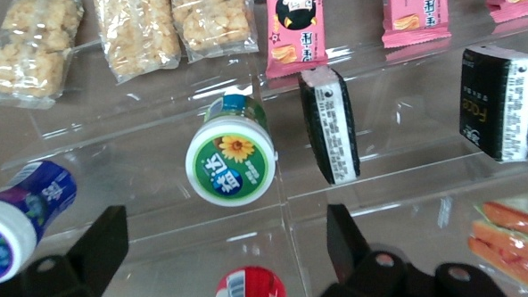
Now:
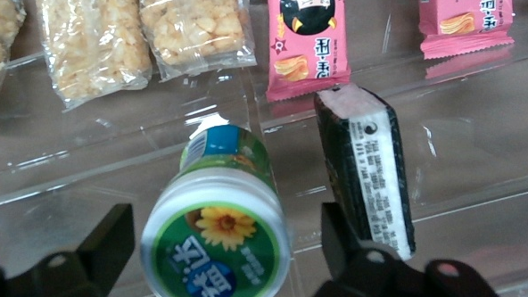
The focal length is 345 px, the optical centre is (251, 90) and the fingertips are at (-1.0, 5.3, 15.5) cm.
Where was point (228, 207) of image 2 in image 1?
[237, 136]
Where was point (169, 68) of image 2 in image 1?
[195, 53]
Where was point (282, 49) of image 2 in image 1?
[277, 40]
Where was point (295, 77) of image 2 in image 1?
[286, 60]
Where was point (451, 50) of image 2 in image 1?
[405, 41]
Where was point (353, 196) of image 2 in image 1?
[318, 138]
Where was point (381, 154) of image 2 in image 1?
[335, 110]
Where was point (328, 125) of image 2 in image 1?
[303, 92]
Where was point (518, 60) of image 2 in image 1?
[456, 48]
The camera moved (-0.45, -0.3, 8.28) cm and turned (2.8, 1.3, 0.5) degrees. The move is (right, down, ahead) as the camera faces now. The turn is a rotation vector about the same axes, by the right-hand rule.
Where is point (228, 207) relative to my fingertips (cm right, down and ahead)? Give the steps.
In image 1: (237, 136)
Lens distortion: small
With the camera's turn undone = (237, 136) rotated by (-2.8, -1.3, -0.5) degrees = (229, 154)
Disparity in y = 154 - 207 = -53 px
Pixels from centre = 154 - 90 = 64 px
Depth = (focal length · move down - pixels from centre · move ahead) / disparity = (345 · (-0.3) - 64 · 8.28) / (-53) = (-103.5 - 529.92) / (-53) = -633.42 / (-53) = 12.0 cm
Right of the camera = (x - centre x) · depth / focal length = (228 - 251) · 12.0 / 345 = -0.8 cm
Down from the camera = (y - centre y) · depth / focal length = (207 - 90) · 12.0 / 345 = 4.1 cm
Offset = (right, down, depth) - fingertips = (-0.8, 4.1, 12.0) - (-1.0, 5.3, 15.5) = (0.2, -1.2, -3.5) cm
Would closing now pinch that exact spot? maybe
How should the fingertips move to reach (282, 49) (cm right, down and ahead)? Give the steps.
In image 1: (277, 40)
Lens distortion: small, but the point shifts too little to triangulate reliably
Depth by eye ≈ 21.5 cm
Right of the camera = (x - centre x) · depth / focal length = (282 - 251) · 21.5 / 345 = 1.9 cm
Down from the camera = (y - centre y) · depth / focal length = (49 - 90) · 21.5 / 345 = -2.6 cm
Offset = (right, down, depth) - fingertips = (1.9, -2.6, 21.5) - (-1.0, 5.3, 15.5) = (2.9, -7.9, 6.0) cm
Would closing now pinch that exact spot? no
